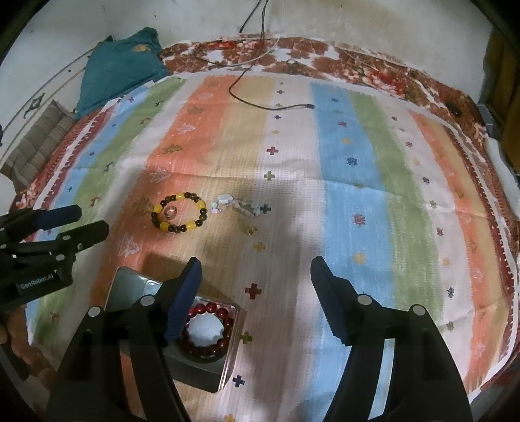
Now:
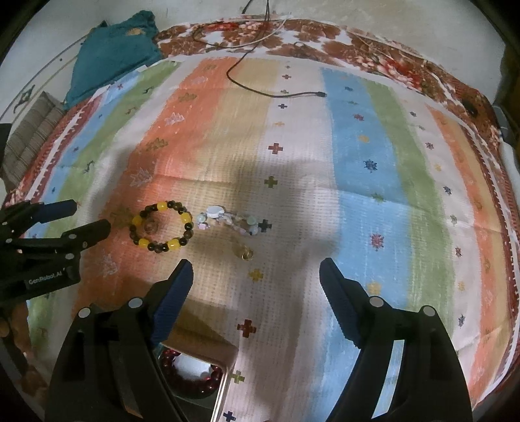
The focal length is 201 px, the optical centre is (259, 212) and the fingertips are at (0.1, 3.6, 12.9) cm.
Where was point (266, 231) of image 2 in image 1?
[267, 213]
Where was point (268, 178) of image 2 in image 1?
[267, 173]
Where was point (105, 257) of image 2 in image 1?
[127, 239]
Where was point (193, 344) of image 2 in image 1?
[209, 302]
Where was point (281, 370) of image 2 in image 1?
[285, 327]
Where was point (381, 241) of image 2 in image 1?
[362, 220]
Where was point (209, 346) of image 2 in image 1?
[222, 303]
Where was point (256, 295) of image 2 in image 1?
[260, 262]
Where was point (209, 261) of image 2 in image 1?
[220, 237]
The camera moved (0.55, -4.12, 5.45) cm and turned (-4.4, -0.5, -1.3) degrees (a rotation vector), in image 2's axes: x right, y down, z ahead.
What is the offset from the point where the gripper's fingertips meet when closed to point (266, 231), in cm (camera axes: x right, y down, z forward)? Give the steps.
Same point in image 1: (267, 213)
Lens distortion: small
Corrected for the turn = (267, 213) rotated by (4.4, 0.5, 1.3) degrees = (269, 198)
Shift in y = 198 − 231 = -33 px
Pixels from centre = 198 − 212 = -14 px
Depth = (focal length × move down − pixels from centre × move ahead) / shift = (201 × (-4.12) − (-14) × 5.45) / (-33) = (-828.12 − (-76.3)) / (-33) = -751.82 / (-33) = 22.8 cm
Right of the camera = (x − centre x) × depth / focal length = (266 − 259) × 22.8 / 201 = 0.8 cm
Down from the camera = (y − centre y) × depth / focal length = (231 − 212) × 22.8 / 201 = 2.2 cm
From the fingertips = (right, down, depth) − fingertips = (0.8, 2.2, 22.8) − (0.1, 3.6, 12.9) = (0.7, -1.4, 9.9) cm
Between the fingers? no
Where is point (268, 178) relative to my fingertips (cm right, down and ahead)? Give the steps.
Same point in image 1: (267, 173)
Lens distortion: small
Corrected for the turn = (267, 173) rotated by (4.4, 0.5, 1.3) degrees = (270, 157)
Shift in y = 157 − 178 = -21 px
Pixels from centre = 157 − 212 = -55 px
Depth = (focal length × move down − pixels from centre × move ahead) / shift = (201 × (-4.12) − (-55) × 5.45) / (-21) = (-828.12 − (-299.75)) / (-21) = -528.37 / (-21) = 25.2 cm
Right of the camera = (x − centre x) × depth / focal length = (268 − 259) × 25.2 / 201 = 1.1 cm
Down from the camera = (y − centre y) × depth / focal length = (178 − 212) × 25.2 / 201 = -4.3 cm
From the fingertips = (right, down, depth) − fingertips = (1.1, -4.3, 25.2) − (0.1, 3.6, 12.9) = (1.0, -7.9, 12.3) cm
Between the fingers? no
